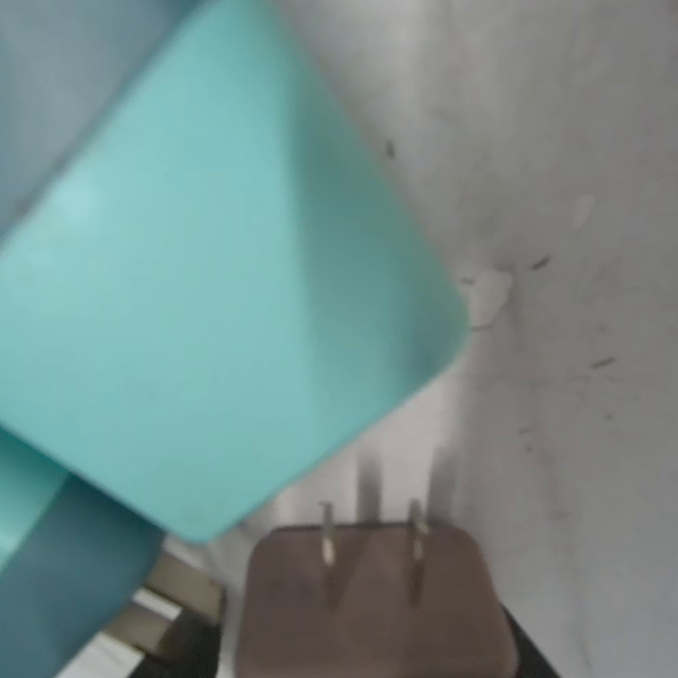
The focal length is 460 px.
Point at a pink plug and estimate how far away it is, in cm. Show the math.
Position in the image: (373, 635)
Endpoints: (234, 646), (516, 646)
Size in pixels = 516 - 234 = 282 px
True size ≈ 4.1 cm
Depth = focal length × true size / size in pixels = 460 × 4.1 / 282 = 6.7 cm
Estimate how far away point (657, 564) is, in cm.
9.4
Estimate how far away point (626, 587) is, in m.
0.097
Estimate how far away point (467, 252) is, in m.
0.063
